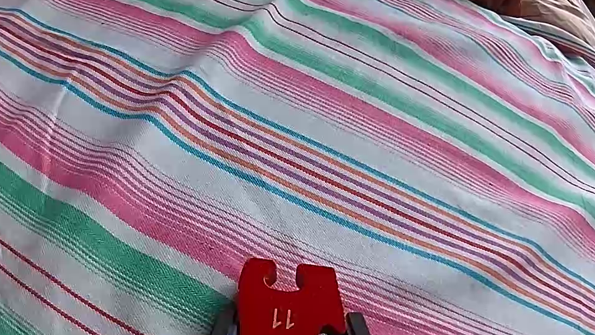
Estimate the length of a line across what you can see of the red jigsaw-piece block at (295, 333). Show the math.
Real span ≈ 3.1 cm
Edges: (238, 333), (343, 333)
Apparent span = 343 - 238 = 105 px
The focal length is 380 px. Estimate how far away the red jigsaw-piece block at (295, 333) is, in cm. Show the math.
Depth = focal length * real span / apparent span = 380 * 3.1 / 105 = 11.2 cm
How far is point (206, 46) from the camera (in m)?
0.17
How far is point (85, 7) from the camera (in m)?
0.17
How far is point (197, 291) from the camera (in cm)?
12.3
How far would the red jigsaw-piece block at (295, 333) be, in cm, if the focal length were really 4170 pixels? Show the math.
Depth = focal length * real span / apparent span = 4170 * 3.1 / 105 = 123.1 cm
